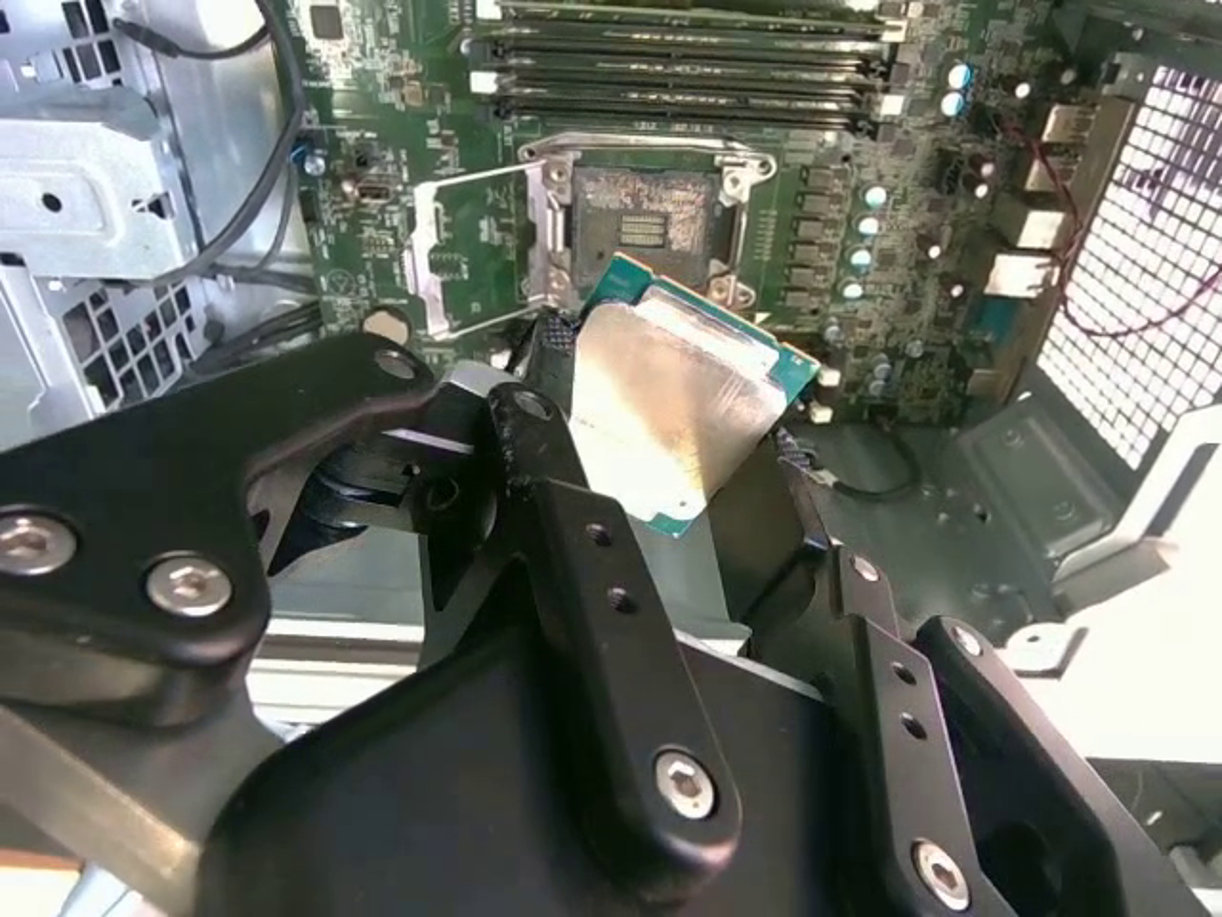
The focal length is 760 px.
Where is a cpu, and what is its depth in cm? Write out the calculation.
Position in the image: (671, 409)
Edge pixels: (573, 353), (750, 452)
Size in the image = √((750 - 573)² + (452 - 353)²) = 203 px
True size ≈ 4.0 cm
Distance = focal length · true size / size in the image = 760 · 4.0 / 203 = 15.0 cm
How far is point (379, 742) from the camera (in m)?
0.06
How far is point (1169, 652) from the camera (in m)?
0.25
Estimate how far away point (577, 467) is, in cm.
10.3
